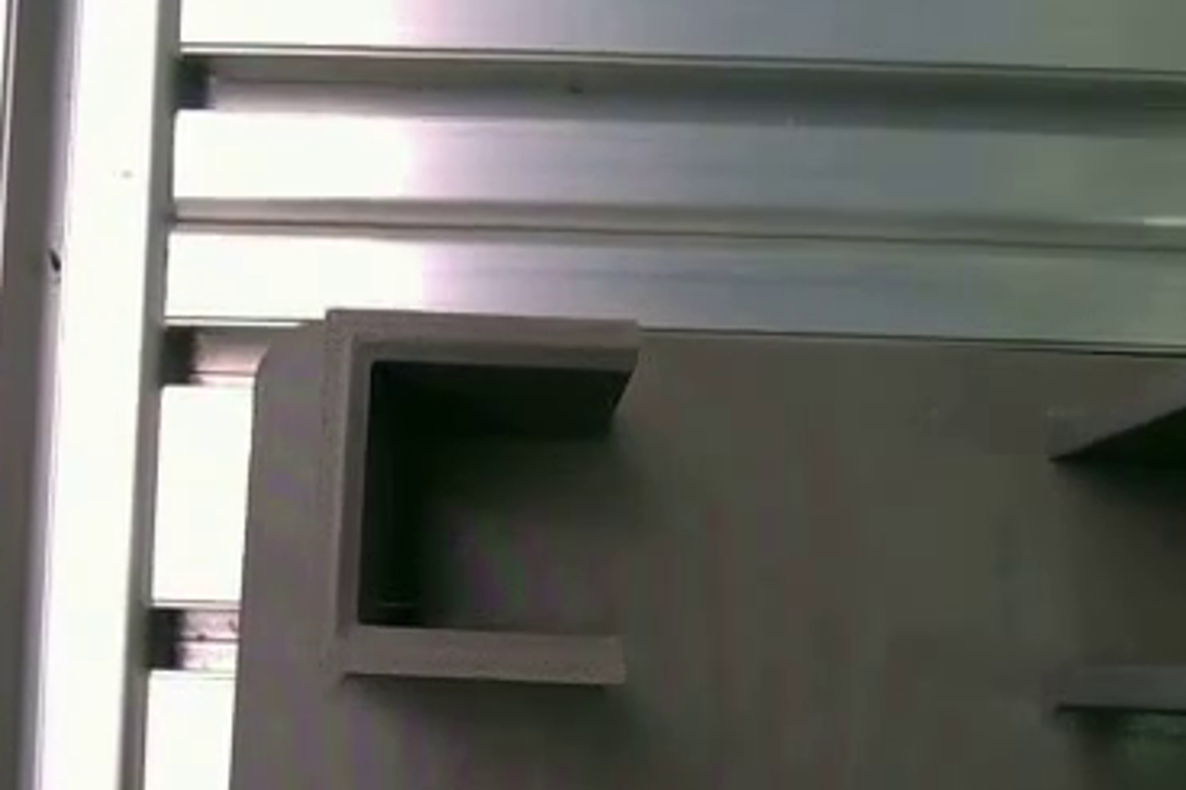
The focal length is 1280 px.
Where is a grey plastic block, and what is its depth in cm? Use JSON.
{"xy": [443, 398], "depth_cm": 15.4}
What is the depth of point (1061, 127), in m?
0.184
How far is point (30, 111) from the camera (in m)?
0.185
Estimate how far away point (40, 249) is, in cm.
18.4
